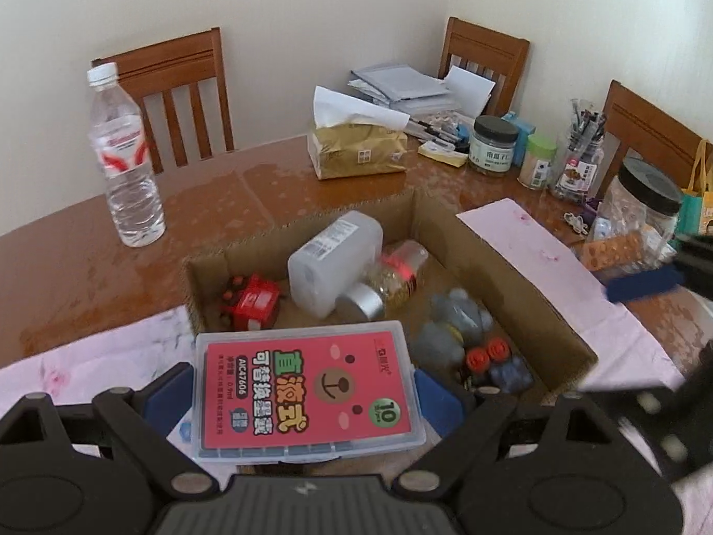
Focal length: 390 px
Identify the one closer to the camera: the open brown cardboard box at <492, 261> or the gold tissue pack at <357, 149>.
The open brown cardboard box
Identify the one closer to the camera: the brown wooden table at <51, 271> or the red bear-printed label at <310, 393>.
The red bear-printed label
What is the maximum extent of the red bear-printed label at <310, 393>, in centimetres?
7.3 centimetres
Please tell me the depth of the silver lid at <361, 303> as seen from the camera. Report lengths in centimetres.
29.9 centimetres
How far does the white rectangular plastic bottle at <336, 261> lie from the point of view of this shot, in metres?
0.310 metres
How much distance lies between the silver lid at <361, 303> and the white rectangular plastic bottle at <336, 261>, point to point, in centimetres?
4.0 centimetres
